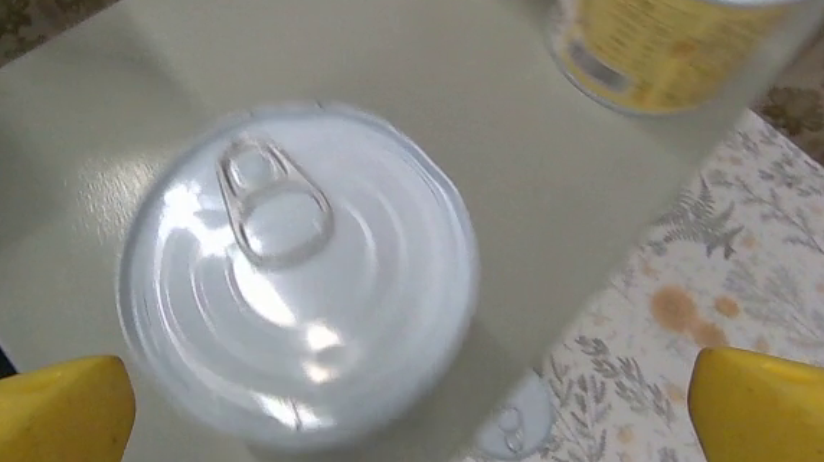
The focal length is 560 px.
<question>Tell me if the white-lidded can @ column 300, row 272 would slide into a 2 inches opening without touching the sides.</question>
<answer>no</answer>
<question>How far from the camera would you say the white-lidded can @ column 300, row 272 is?</question>
<answer>4.7 inches</answer>
